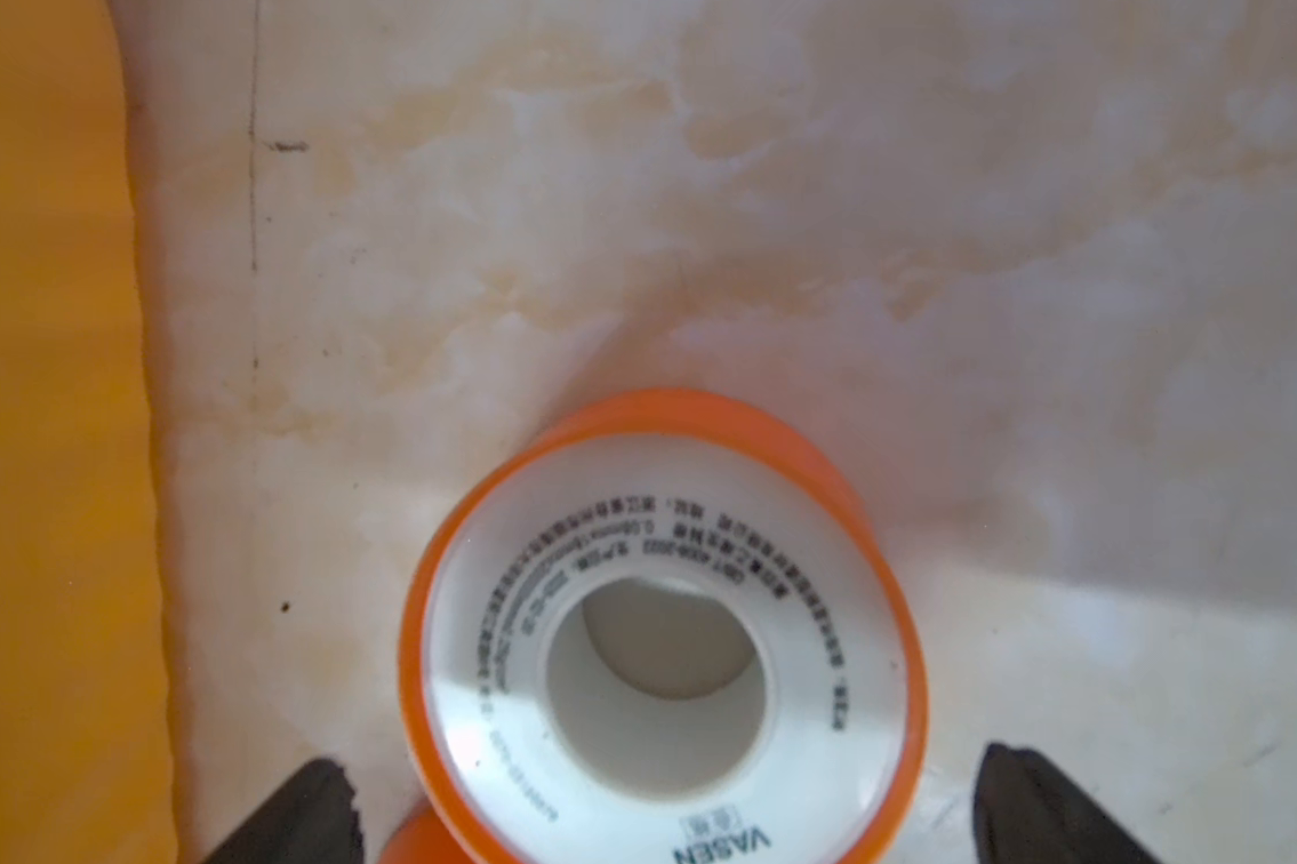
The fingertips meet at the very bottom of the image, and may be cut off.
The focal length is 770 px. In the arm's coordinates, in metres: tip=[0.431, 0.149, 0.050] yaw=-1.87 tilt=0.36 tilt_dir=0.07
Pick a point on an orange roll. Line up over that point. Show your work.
Orange roll: pixel (664, 669)
Spot straight below the gripper: (704, 658)
Gap right in the picture ~ -0.007 m
Gap up in the picture ~ -0.002 m
Picture right, in the arm's axes = (cos(yaw), sin(yaw)) = (cos(-1.87), sin(-1.87)) = (-0.295, -0.956)
Picture up, in the arm's axes = (-sin(yaw), cos(yaw)) = (0.956, -0.295)
Move = gap right * picture right + gap up * picture up = -0.007 * (-0.295, -0.956) + (-0.002) * (0.956, -0.295) = (0.000, 0.007) m
Target = tip + move = (0.431, 0.149) + (0.000, 0.007) = (0.431, 0.156) m
Distance to move = sqrt(0.000**2 + 0.007**2) = 0.007 m
Lined up to begin with (within 0.02 m)? 0.007 < 0.02, so yes
